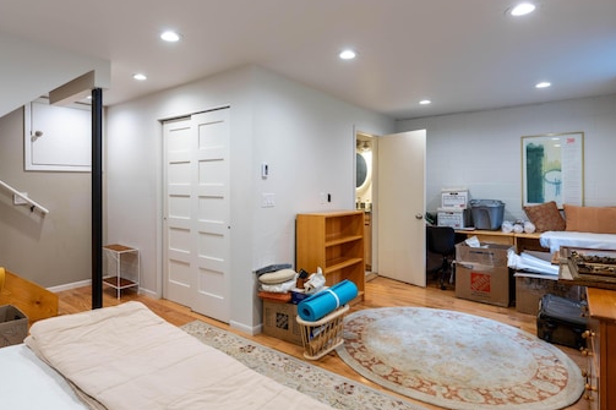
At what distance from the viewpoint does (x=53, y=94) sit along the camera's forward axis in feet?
11.1

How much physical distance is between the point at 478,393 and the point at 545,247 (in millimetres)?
2609

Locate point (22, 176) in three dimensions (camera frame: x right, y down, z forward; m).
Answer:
(-3.29, -0.33, 3.77)

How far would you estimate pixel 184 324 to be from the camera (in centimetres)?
330

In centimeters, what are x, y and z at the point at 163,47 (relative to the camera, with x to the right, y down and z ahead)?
(-115, -125, 262)

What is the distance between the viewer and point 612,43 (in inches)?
108

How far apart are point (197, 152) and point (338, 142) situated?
5.64 ft

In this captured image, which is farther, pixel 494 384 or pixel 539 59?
pixel 539 59

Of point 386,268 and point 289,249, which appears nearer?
point 289,249

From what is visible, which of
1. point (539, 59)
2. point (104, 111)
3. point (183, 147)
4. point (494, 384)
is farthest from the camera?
point (104, 111)

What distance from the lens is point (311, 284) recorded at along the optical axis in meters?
3.09

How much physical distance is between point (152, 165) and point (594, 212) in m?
5.14

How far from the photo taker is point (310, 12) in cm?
215

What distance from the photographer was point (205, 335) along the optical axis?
307 centimetres

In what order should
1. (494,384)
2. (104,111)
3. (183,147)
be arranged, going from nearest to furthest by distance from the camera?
(494,384) < (183,147) < (104,111)

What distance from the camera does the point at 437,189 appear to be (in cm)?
545

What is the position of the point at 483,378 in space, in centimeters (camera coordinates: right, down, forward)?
(120, 120, 257)

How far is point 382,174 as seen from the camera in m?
5.06

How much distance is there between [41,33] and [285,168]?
2220 mm

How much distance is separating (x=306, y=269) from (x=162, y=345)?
87.2 inches

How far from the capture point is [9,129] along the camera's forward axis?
362 centimetres

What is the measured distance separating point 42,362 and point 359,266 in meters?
3.31

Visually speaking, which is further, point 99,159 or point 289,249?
point 289,249
